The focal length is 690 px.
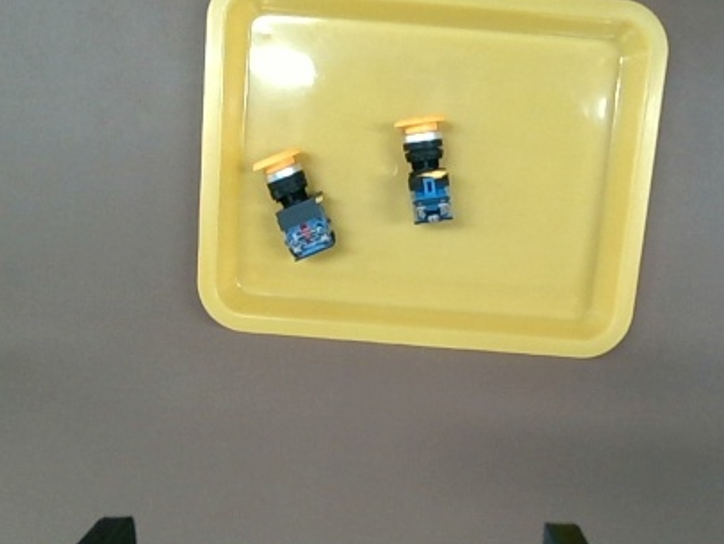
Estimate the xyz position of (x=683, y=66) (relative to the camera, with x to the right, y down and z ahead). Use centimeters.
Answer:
(24.5, -15.6, 51.5)

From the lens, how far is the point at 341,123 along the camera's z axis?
1.755ft

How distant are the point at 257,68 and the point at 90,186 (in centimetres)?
16.2

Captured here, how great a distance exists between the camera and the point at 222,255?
53.6cm

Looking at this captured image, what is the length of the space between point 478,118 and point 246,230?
0.200 m

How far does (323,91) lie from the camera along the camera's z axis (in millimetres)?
532

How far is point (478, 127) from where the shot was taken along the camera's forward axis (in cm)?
53.0

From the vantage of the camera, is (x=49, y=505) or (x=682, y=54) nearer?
(x=682, y=54)

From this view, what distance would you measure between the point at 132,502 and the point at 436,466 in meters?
0.259

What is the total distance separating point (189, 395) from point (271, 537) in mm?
142

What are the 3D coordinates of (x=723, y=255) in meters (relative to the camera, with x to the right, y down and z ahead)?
(0.286, -0.013, 0.533)

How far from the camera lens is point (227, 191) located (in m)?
0.530

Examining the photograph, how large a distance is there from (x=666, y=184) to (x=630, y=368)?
0.149 m

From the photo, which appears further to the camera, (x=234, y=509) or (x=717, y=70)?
(x=234, y=509)

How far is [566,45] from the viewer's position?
51.8 cm

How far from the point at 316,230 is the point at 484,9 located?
0.664ft

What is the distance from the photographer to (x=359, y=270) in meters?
0.551

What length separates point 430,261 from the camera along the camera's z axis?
1.793 ft

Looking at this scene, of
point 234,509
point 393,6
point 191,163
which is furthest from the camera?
point 234,509

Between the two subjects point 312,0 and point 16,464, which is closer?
point 312,0

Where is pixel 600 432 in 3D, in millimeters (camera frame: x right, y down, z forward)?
(197, 133, 558)

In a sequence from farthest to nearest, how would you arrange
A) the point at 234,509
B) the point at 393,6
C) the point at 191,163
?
1. the point at 234,509
2. the point at 191,163
3. the point at 393,6

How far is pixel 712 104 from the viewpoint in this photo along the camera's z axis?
51.8cm
